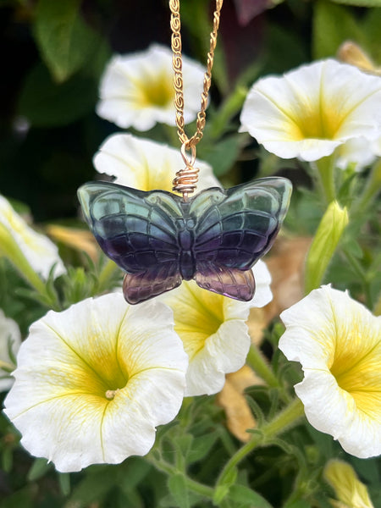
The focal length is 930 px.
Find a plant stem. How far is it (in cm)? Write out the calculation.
Location: (263, 437)
Edge pixels: (215, 486), (300, 403)
Span in pixels = √((300 − 215)² + (486 − 403)²) = 119 px
Physical span ≈ 2.9 cm
Distance = focal length × physical span ÷ span in pixels = 930 × 2.9 ÷ 119 = 22.7 cm
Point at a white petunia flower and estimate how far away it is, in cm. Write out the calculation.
Location: (215, 330)
Edge pixels: (191, 394), (259, 261)
Span in pixels = √((259 − 191)² + (394 − 261)²) = 149 px
Physical span ≈ 3.4 cm
Distance = focal length × physical span ÷ span in pixels = 930 × 3.4 ÷ 149 = 21.2 cm
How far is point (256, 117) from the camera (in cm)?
24.0
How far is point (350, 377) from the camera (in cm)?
21.3
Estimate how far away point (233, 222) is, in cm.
20.2
